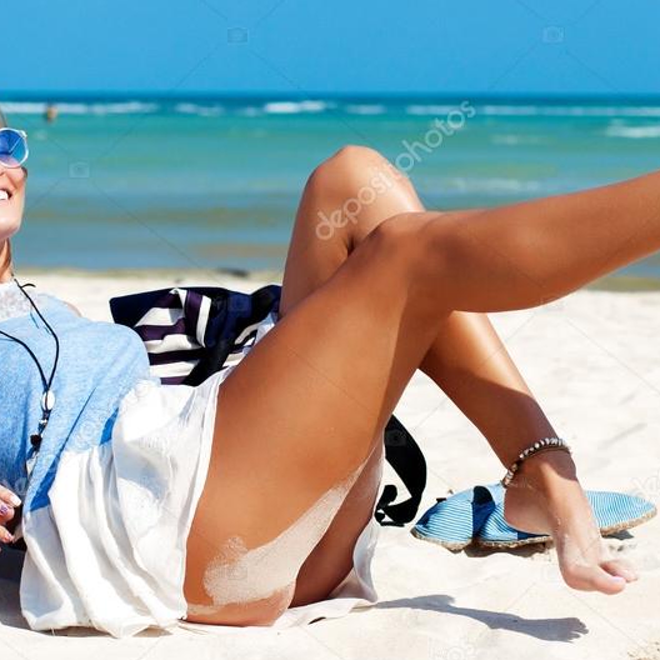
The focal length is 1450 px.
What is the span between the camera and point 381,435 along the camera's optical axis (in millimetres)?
2700

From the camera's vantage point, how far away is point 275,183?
17.2m

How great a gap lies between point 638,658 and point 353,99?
44936 mm

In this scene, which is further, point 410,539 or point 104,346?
point 410,539

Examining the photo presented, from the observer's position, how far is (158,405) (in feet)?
8.95

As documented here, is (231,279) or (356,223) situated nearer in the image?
(356,223)

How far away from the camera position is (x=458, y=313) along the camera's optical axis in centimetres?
275

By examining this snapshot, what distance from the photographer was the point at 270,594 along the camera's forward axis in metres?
2.78

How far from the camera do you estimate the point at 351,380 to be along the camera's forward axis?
2.52 metres

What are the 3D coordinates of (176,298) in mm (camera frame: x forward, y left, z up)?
(3179, 335, 70)

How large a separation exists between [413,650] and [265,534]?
1.20 feet

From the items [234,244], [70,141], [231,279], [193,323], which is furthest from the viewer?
[70,141]

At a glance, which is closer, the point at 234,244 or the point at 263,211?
the point at 234,244

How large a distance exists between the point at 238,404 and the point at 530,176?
59.1 ft

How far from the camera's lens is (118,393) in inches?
113

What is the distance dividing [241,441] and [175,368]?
25.3 inches

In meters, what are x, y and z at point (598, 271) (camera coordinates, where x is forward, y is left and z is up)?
(2.34, -0.43, 0.09)

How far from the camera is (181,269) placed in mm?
9976

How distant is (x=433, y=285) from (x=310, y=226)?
394 mm

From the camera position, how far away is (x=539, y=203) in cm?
236

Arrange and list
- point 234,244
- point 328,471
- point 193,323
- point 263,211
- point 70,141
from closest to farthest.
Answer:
1. point 328,471
2. point 193,323
3. point 234,244
4. point 263,211
5. point 70,141

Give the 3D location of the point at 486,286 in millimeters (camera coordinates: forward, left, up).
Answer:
(2403, -259, 71)

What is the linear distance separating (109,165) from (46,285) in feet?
41.3
